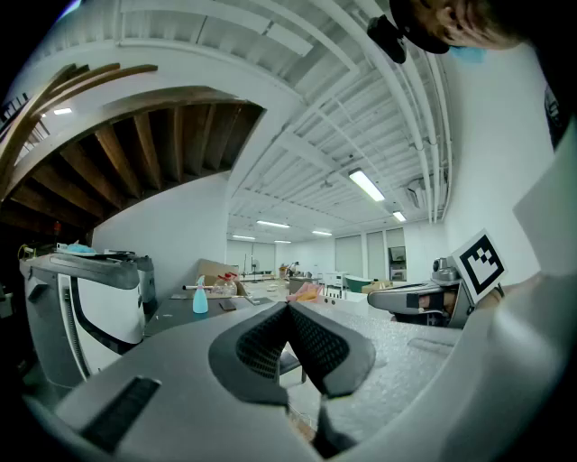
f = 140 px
Q: distance the surface at (290, 157) and the surface at (398, 191)
(a) 1.24 m (b) 2.70 m
A: b
Q: Find the depth of the surface at (343, 220).
(a) 3.49 m (b) 5.02 m
A: b
Q: Relative to the camera, is the surface at (378, 209) farther off than the surface at (366, 175)?
(a) Yes (b) No
A: a
Q: What's the camera depth reading for the surface at (182, 128)?
(a) 0.31 m (b) 0.52 m (c) 0.88 m
A: c
